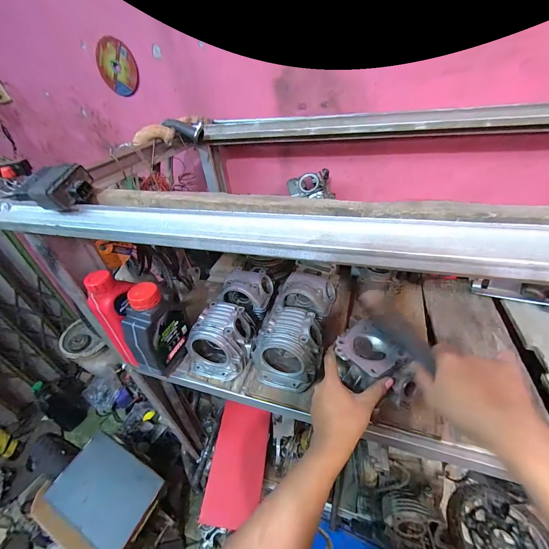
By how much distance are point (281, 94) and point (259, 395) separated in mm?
751

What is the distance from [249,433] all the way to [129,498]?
2.026 feet

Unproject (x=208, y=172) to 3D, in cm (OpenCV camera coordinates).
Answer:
(-20.8, -32.0, 83.4)

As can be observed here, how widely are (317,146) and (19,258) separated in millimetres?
1655

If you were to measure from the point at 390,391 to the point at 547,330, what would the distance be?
42.7cm

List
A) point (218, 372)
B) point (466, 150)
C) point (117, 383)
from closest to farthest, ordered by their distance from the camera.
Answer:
point (218, 372) < point (466, 150) < point (117, 383)

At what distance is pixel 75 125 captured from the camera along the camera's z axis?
3.096ft

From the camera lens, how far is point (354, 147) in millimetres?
764

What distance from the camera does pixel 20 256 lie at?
4.684ft

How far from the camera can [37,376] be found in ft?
5.521

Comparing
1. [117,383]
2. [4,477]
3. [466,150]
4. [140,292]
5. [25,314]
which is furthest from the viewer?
[117,383]

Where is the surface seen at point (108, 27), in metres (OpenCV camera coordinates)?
(-0.469, -0.698, 0.742)

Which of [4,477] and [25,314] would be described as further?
[25,314]

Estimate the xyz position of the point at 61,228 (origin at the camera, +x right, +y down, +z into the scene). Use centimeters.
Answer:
(-27.1, -5.9, 33.6)

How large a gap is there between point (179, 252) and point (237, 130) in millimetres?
427

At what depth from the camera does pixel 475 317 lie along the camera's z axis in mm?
638

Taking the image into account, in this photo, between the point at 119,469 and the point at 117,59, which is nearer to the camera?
the point at 117,59

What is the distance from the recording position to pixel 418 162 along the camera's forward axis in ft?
2.485

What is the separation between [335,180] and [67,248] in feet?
2.309

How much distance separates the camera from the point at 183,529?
1148mm

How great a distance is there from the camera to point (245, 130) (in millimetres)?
703

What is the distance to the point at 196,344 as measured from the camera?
0.558 metres
